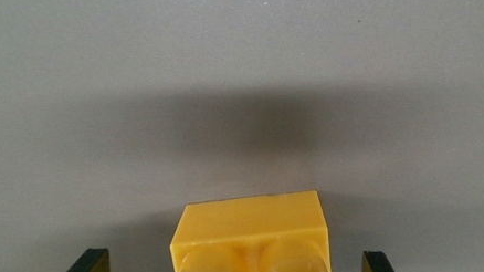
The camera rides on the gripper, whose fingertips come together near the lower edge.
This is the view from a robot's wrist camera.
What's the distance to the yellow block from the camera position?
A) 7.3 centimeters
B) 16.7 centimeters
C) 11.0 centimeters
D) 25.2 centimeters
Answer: B)
